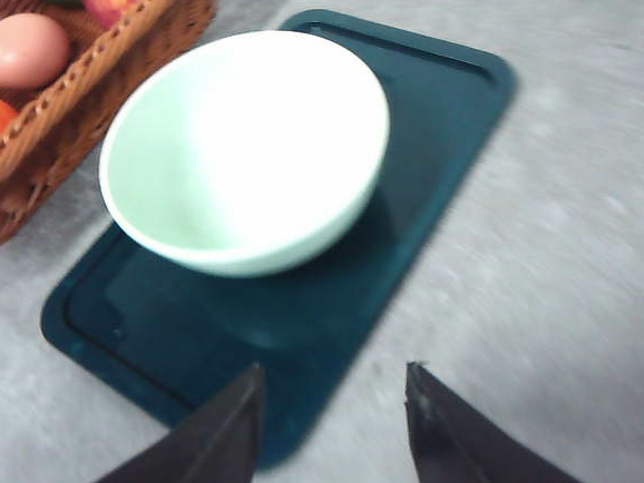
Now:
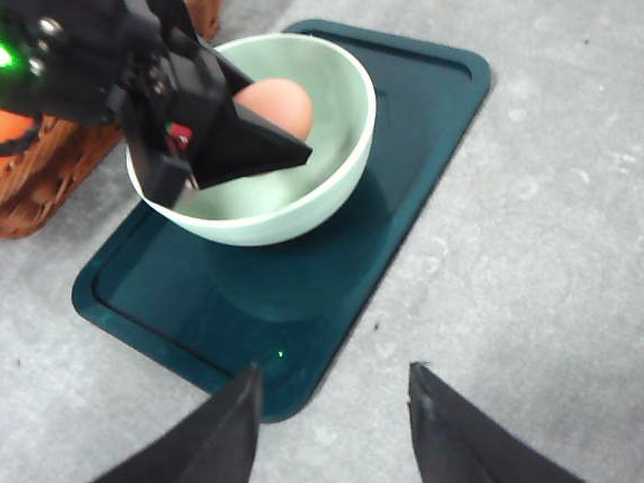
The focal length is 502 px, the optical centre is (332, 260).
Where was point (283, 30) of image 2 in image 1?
[284, 22]
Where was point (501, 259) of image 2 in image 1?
[521, 299]
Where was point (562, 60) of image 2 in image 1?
[594, 68]
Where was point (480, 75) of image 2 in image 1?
[503, 81]
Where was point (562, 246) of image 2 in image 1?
[590, 286]
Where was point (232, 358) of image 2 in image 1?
hidden
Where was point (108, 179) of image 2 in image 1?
[86, 185]
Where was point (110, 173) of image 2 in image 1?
[89, 178]
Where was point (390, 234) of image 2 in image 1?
[396, 263]
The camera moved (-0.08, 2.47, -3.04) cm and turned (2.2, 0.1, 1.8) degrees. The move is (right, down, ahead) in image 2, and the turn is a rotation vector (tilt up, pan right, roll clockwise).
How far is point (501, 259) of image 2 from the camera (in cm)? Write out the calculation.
Match in image 1: (521, 299)
Lens distortion: small
Corrected for the turn = (521, 299) rotated by (-2.2, -0.1, -1.8) degrees = (522, 312)
Disparity in y = 312 - 259 = 53 px
Pixels from centre = 312 - 260 = 52 px
Depth = (focal length × move down - pixels from centre × move ahead) / disparity = (502 × 2.47 - 52 × (-3.04)) / 53 = (1239.94 - (-158.08)) / 53 = 1398.02 / 53 = 26.4 cm
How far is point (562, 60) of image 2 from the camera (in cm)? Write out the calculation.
Match in image 1: (594, 68)
Lens distortion: small
Corrected for the turn = (594, 68) rotated by (-2.2, -0.1, -1.8) degrees = (583, 82)
Disparity in y = 82 - 60 = 22 px
Pixels from centre = 82 - 260 = -178 px
Depth = (focal length × move down - pixels from centre × move ahead) / disparity = (502 × 2.47 - (-178) × (-3.04)) / 22 = (1239.94 - 541.12) / 22 = 698.82 / 22 = 31.8 cm
